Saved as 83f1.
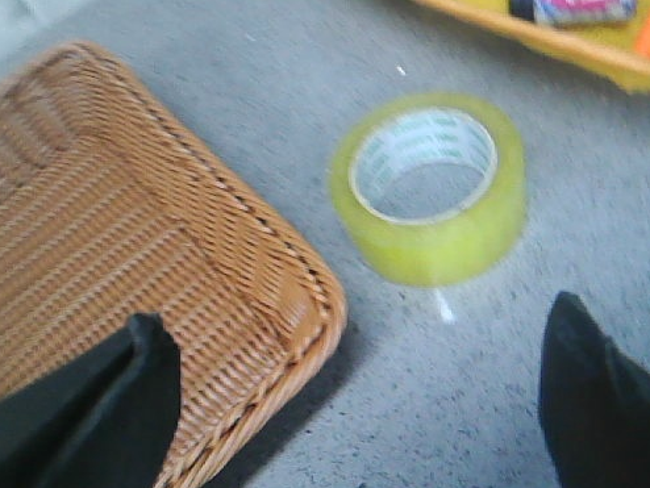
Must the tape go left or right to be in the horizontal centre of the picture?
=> left
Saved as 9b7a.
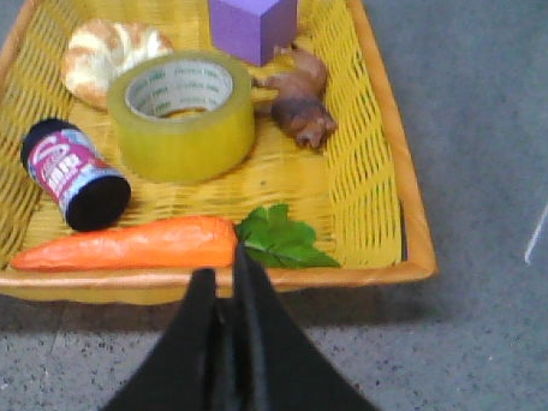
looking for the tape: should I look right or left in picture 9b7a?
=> left
